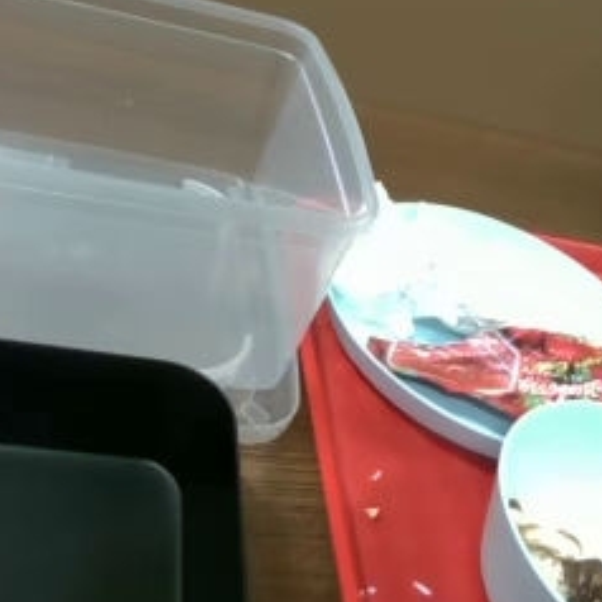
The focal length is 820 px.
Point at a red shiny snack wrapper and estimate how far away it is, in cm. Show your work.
Location: (519, 368)
Endpoints: (514, 416), (515, 327)
Apparent size = sqrt((515 - 514)^2 + (416 - 327)^2) = 89 px
Real size: about 4.2 cm
Distance = focal length * real size / apparent size = 820 * 4.2 / 89 = 38.7 cm
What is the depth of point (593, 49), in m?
0.67
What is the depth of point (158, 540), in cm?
26.9
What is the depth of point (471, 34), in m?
0.65
